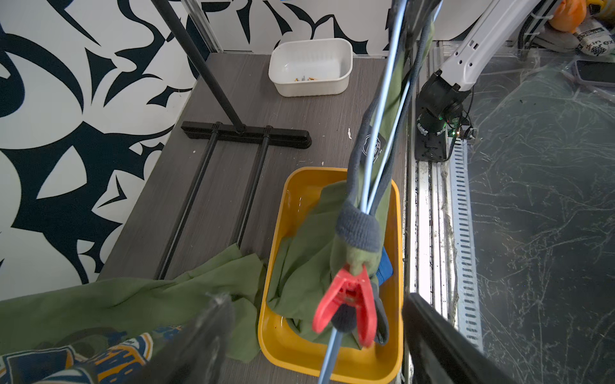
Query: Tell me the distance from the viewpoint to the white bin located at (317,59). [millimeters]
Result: 707 millimeters
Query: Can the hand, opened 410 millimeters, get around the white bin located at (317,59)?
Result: yes
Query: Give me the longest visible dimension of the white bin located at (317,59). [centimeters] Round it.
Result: 26 centimeters
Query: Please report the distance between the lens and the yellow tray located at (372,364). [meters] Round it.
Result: 0.38 meters
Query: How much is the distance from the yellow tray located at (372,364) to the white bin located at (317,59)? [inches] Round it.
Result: 30 inches
